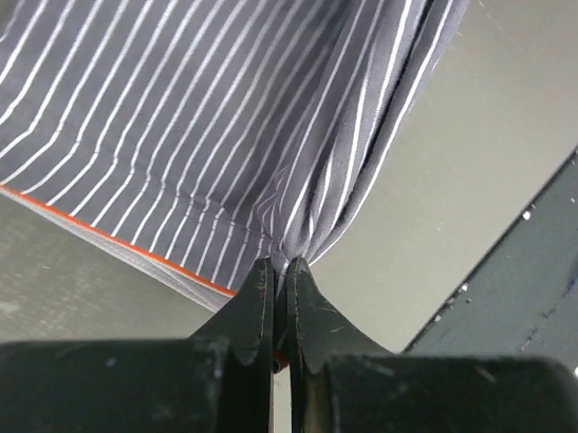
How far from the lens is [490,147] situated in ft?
0.696

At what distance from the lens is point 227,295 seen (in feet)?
0.538

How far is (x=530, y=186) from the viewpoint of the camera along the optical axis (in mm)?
227

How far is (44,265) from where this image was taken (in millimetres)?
156

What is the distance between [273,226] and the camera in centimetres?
15.1

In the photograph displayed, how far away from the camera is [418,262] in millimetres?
215

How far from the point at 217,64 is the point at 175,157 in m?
0.039

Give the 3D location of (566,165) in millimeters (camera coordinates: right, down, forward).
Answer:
(155, -29, 231)

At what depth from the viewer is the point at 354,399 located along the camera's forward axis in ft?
0.103

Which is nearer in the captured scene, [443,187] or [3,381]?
[3,381]

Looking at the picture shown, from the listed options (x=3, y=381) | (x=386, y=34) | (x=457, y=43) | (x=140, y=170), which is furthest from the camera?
(x=457, y=43)

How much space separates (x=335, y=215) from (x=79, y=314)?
0.362ft

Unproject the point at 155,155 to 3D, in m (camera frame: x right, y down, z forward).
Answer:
(-0.051, -0.023, 0.157)

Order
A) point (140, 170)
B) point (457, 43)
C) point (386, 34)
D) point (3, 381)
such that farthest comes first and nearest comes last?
point (457, 43), point (140, 170), point (386, 34), point (3, 381)

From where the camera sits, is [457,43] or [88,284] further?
[457,43]

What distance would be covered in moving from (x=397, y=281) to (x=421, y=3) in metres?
0.132

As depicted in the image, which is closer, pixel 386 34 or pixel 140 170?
pixel 386 34

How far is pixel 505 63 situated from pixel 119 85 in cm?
17.8

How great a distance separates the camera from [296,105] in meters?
0.167

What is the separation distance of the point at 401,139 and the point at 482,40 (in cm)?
6.1

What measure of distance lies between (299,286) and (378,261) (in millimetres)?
102

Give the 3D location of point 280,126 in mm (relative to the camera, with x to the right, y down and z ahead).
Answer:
(-4, -37, 167)

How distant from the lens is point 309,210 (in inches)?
5.65
